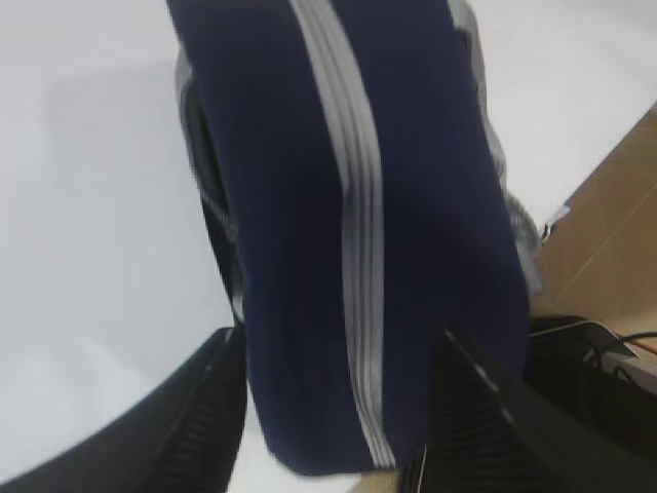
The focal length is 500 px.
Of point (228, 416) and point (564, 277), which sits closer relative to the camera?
point (228, 416)

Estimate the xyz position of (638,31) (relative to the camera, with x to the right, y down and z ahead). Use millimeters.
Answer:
(267, -173, 440)

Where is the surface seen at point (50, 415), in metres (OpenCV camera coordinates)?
(-0.201, 0.133, 0.367)

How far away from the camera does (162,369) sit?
374 millimetres

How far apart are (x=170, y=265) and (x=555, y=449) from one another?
0.36 metres

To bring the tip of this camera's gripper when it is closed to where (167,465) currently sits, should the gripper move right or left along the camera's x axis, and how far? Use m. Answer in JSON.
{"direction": "left", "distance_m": 0.024}

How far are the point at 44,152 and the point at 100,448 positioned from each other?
0.42m

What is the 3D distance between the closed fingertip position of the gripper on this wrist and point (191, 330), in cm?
28.5

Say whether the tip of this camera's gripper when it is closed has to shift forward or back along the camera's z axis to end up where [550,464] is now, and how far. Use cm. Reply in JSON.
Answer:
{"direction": "back", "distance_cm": 5.4}

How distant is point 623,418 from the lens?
0.68 m

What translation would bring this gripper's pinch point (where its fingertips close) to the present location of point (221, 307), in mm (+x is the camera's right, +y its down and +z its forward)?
(-86, 23, 265)

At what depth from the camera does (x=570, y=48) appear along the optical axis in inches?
17.19

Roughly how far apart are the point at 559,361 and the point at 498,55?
0.65 metres

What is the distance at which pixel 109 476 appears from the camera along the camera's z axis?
0.06 meters

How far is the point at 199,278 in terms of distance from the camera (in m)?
0.39

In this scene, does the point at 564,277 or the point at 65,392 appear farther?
the point at 564,277

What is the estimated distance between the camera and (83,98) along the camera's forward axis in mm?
434

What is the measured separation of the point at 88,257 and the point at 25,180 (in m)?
0.09

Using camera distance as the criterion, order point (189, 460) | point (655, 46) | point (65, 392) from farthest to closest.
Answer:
1. point (655, 46)
2. point (65, 392)
3. point (189, 460)

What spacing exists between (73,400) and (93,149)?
0.20m

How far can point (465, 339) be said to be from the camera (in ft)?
0.36

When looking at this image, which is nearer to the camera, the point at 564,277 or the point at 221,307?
the point at 221,307

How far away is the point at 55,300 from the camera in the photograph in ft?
1.28

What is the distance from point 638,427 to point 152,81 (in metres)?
0.69

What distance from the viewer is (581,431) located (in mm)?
76

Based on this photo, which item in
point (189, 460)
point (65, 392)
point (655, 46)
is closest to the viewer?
point (189, 460)

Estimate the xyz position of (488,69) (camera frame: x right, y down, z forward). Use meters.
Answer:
(0.135, -0.138, 0.434)
